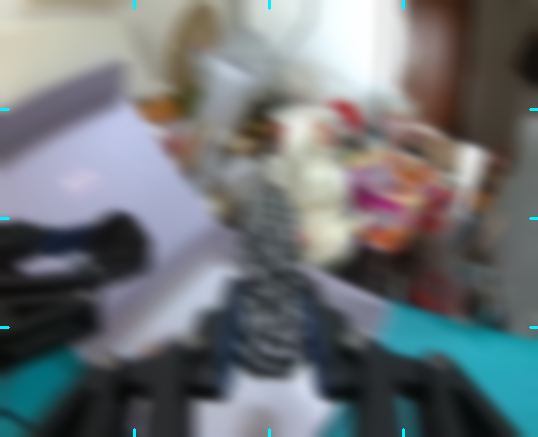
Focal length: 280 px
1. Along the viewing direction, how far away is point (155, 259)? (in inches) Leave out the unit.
11.1
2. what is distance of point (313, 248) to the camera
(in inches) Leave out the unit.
11.3
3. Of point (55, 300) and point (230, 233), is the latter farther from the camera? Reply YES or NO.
YES
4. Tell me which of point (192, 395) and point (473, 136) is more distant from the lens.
point (473, 136)
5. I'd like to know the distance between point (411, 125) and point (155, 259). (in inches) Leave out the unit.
29.8
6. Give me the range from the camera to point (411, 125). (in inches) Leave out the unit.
28.0
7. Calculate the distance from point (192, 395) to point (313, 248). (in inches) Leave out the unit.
9.1
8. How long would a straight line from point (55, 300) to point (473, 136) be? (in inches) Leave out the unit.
142.3
